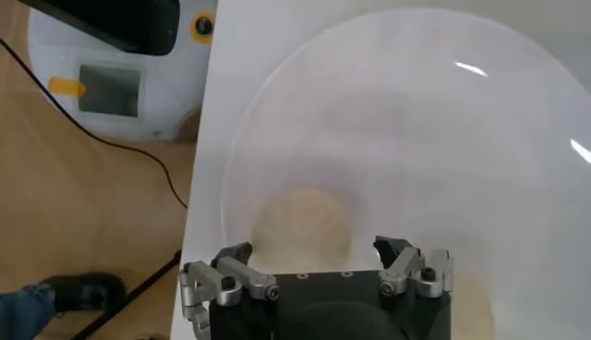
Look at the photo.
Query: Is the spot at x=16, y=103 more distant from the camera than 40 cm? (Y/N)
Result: Y
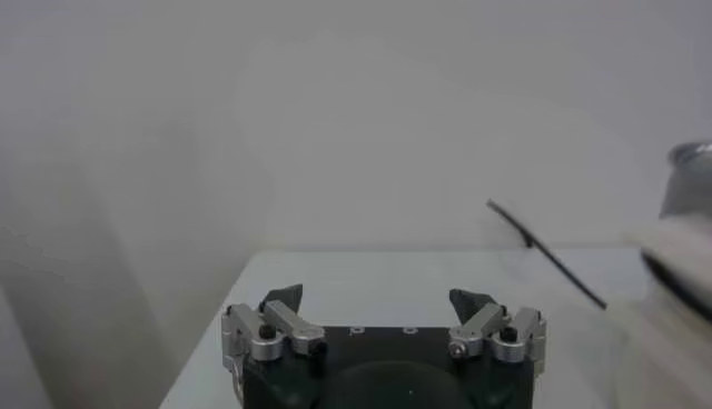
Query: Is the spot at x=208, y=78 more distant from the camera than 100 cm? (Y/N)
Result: N
